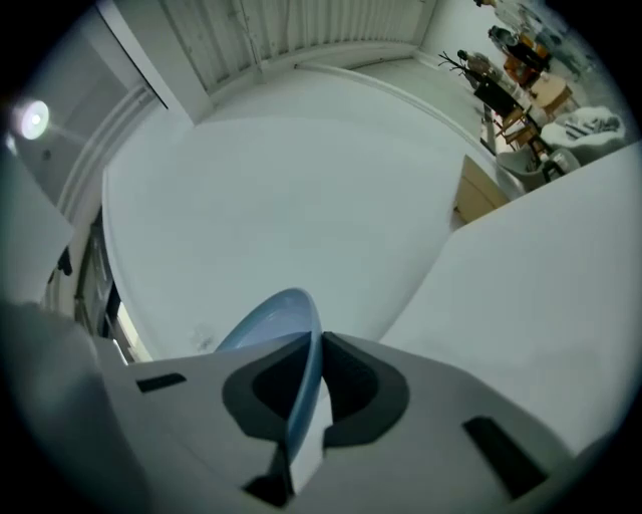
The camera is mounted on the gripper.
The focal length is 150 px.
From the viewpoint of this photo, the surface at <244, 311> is 501 millimeters away.
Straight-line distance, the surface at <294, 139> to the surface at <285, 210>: 415 millimeters.
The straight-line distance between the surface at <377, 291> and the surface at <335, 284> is 156 millimeters.
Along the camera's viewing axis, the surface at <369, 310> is 509 millimeters out.
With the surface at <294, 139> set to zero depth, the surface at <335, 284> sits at -112 millimeters.
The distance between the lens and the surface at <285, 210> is 566 millimeters.
